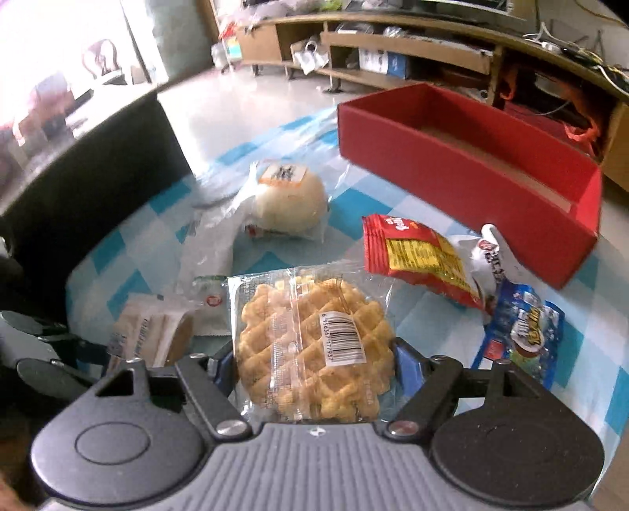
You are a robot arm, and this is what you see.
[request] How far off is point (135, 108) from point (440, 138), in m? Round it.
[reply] 0.42
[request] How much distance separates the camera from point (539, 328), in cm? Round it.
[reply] 17
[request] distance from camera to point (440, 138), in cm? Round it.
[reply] 36
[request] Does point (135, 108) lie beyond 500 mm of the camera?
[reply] No
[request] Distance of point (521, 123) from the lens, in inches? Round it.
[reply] 10
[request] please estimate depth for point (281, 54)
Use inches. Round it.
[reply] 47
